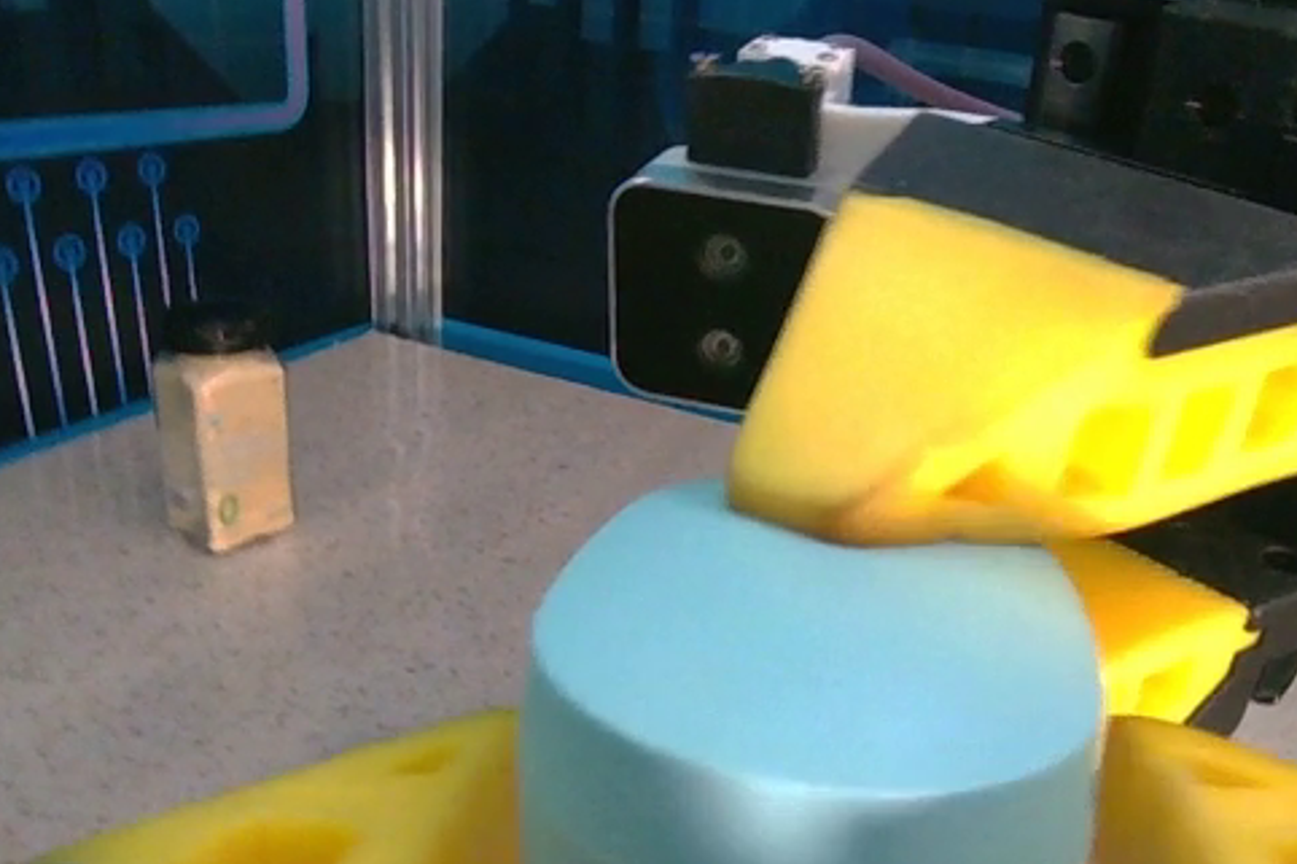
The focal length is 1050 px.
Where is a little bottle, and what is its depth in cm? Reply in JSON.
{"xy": [221, 418], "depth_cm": 44.0}
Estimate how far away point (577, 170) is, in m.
0.740
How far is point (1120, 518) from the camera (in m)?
0.096
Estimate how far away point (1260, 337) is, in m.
0.095
